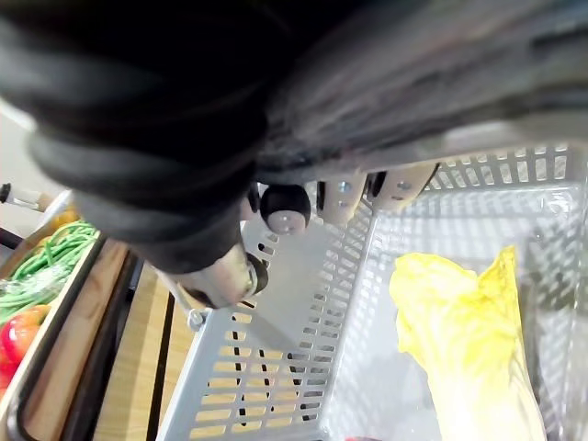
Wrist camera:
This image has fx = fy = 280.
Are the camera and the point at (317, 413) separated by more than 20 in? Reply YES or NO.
NO
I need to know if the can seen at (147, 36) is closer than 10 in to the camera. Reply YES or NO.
Not in view
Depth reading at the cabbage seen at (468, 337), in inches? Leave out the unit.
7.6
